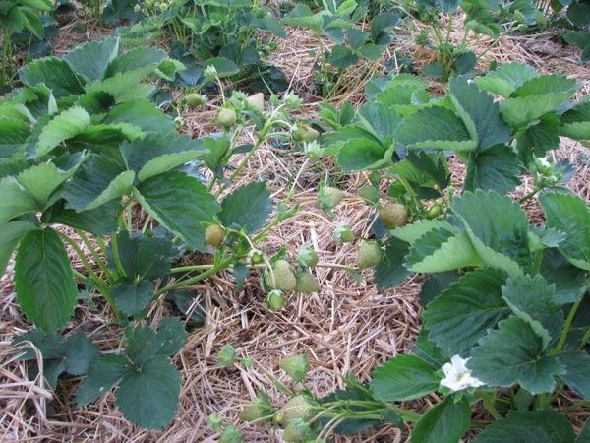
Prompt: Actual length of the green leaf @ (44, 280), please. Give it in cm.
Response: 7.7

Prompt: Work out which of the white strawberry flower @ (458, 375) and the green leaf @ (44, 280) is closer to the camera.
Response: white strawberry flower

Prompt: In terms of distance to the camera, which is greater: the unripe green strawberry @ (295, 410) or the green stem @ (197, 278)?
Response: green stem

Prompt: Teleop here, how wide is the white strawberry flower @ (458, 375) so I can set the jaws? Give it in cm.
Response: 2.7

